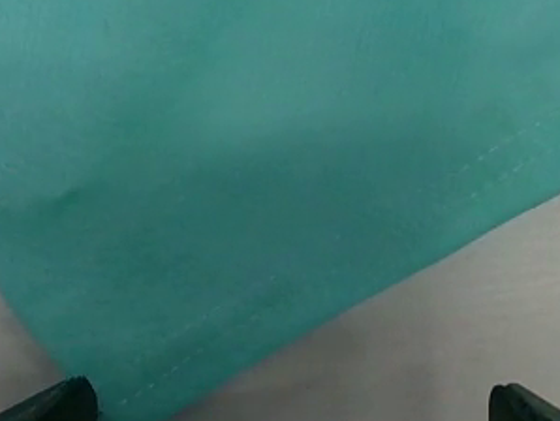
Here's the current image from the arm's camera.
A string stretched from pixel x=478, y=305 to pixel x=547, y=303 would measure 0.8 inches.
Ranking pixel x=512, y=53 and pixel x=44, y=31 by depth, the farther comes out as pixel x=512, y=53.
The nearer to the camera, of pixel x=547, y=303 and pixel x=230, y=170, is pixel x=230, y=170.
